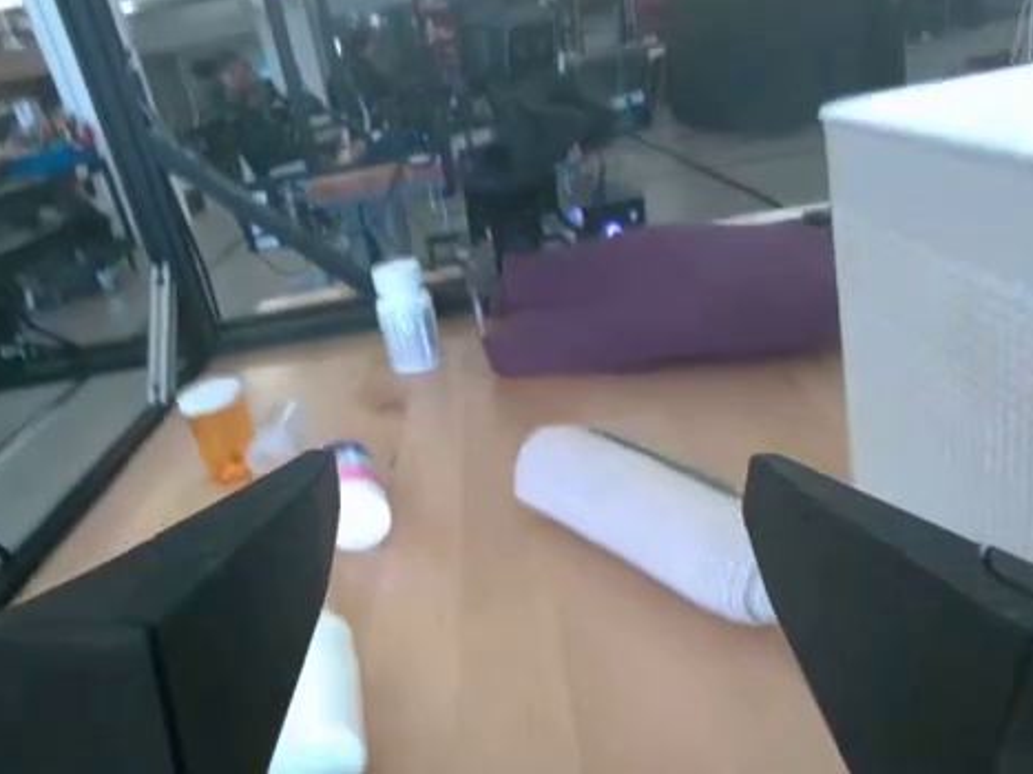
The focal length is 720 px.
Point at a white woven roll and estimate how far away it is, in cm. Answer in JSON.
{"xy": [662, 518], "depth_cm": 32.9}
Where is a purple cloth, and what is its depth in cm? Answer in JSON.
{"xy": [706, 290], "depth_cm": 54.3}
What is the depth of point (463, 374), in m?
0.612
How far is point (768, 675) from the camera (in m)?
0.284
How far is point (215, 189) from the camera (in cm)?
70.4
